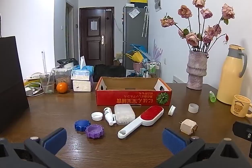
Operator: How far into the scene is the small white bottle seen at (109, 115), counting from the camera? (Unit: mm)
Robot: Depth: 518 millimeters.
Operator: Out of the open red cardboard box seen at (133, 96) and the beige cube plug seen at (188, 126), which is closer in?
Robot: the beige cube plug
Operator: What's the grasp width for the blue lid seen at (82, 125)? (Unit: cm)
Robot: About 5.0 centimeters.
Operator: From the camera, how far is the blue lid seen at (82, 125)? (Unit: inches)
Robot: It's 18.3 inches away.
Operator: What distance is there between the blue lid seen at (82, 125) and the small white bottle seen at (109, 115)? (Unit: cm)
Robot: It comes to 10.4 centimeters.
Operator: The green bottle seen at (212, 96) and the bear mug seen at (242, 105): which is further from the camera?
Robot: The green bottle is farther.
